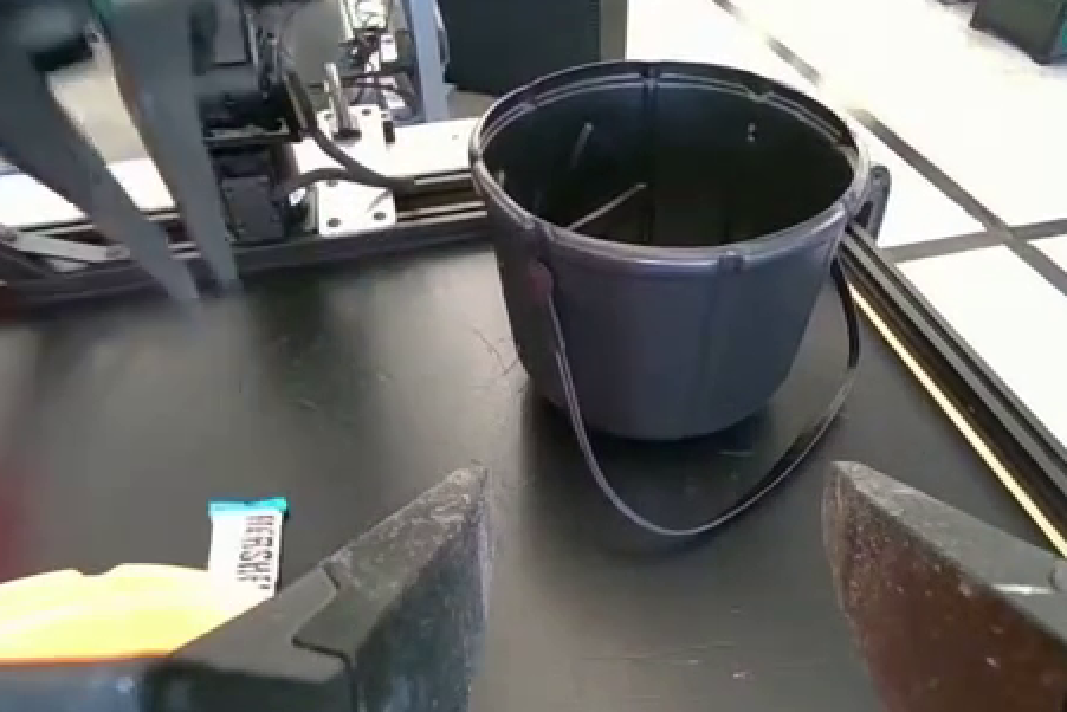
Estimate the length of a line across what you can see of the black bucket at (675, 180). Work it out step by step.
Real size ≈ 19.4 cm
Edges: (644, 63), (746, 418)
Size in pixels = √((746 - 644)² + (418 - 63)²) = 369 px
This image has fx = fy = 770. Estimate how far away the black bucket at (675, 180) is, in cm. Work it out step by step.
Depth = focal length × real size / size in pixels = 770 × 19.4 / 369 = 40.5 cm
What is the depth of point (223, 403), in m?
0.422
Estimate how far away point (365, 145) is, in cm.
60.2
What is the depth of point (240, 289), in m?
0.499
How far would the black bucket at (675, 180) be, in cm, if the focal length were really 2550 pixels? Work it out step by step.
Depth = focal length × real size / size in pixels = 2550 × 19.4 / 369 = 134.1 cm
